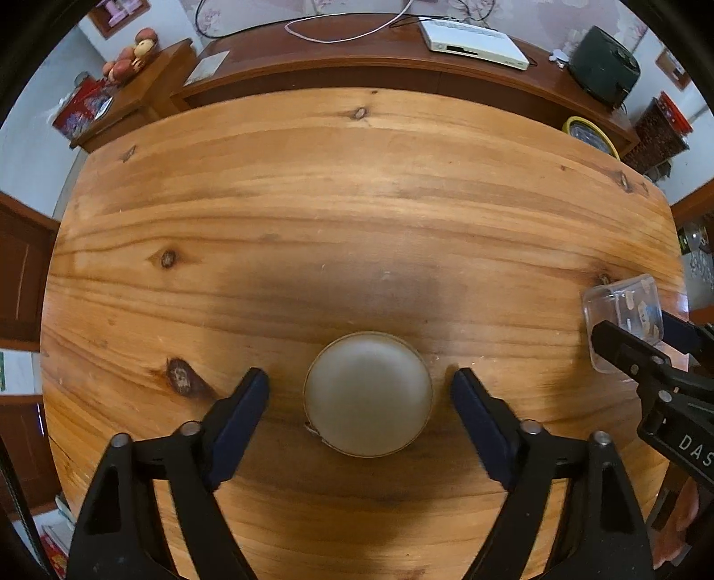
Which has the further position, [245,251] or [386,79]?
[386,79]

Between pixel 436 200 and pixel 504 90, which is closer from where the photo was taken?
pixel 436 200

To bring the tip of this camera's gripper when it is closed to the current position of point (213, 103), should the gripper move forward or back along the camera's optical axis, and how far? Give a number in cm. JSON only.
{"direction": "forward", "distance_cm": 52.6}

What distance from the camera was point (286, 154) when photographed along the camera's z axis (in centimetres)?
13.8

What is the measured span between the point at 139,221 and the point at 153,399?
0.116 metres

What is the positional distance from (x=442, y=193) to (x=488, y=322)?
6.9cm

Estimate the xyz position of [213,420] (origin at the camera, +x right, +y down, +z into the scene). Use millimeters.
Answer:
(-48, 41, 75)

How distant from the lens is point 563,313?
11.8 centimetres

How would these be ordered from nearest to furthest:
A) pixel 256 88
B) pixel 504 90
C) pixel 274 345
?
pixel 274 345
pixel 504 90
pixel 256 88

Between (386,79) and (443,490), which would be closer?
(443,490)

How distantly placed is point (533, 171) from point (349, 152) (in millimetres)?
114

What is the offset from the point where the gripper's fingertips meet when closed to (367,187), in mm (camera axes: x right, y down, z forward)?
(5, -92, 2)

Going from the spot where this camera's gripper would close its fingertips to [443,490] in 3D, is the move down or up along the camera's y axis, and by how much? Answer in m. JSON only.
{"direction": "down", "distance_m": 0.059}

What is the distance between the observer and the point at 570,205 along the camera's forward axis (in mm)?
128

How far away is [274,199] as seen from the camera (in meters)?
0.133

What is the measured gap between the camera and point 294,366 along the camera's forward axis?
0.390 ft

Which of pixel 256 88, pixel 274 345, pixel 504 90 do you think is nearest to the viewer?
pixel 274 345

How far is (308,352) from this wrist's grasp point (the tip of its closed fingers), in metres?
0.027

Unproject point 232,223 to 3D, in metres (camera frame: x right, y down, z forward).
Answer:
(-0.067, -0.040, 0.132)

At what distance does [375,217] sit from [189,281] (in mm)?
103

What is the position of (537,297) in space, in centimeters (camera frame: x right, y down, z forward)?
(9.3, 0.0, 12.0)

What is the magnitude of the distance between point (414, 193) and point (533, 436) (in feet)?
0.393

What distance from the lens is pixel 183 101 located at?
60.0 cm

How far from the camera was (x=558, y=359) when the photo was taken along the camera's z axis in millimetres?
114

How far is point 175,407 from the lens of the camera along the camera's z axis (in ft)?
0.382

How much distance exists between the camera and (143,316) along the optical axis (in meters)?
0.125

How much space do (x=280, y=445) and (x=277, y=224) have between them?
0.354 feet
